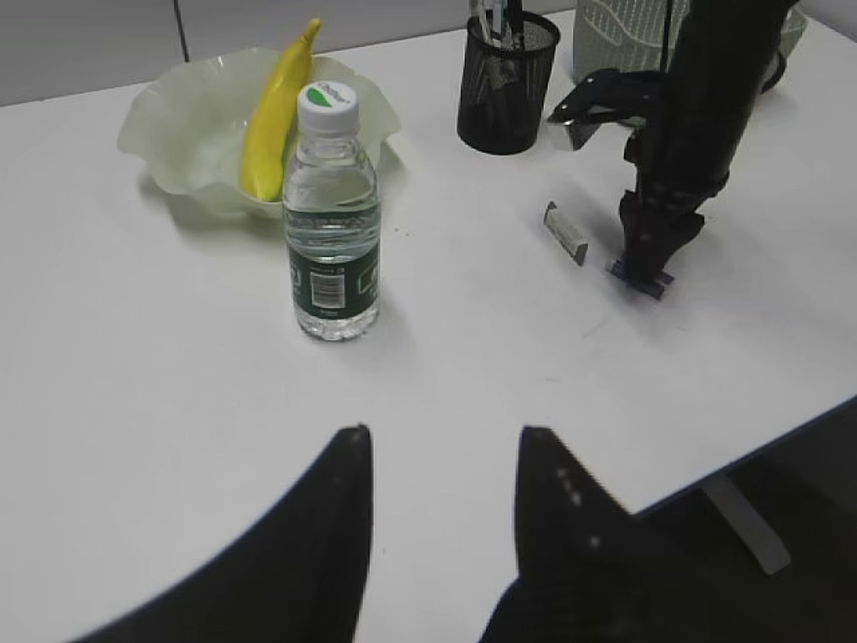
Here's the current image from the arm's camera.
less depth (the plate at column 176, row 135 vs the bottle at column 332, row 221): The bottle
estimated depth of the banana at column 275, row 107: 55.3 centimeters
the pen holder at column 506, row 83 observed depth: 56.8 centimeters
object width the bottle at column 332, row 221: 5.6 centimeters
